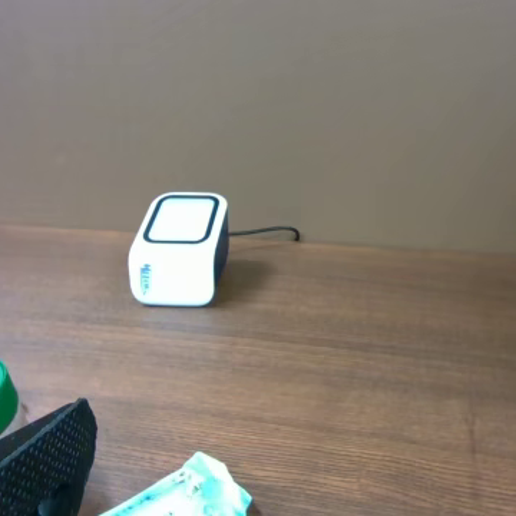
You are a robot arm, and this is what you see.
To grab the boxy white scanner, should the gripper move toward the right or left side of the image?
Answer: left
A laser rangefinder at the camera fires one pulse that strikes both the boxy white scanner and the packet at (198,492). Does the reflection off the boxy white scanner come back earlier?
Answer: no
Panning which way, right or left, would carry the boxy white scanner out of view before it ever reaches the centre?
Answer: right
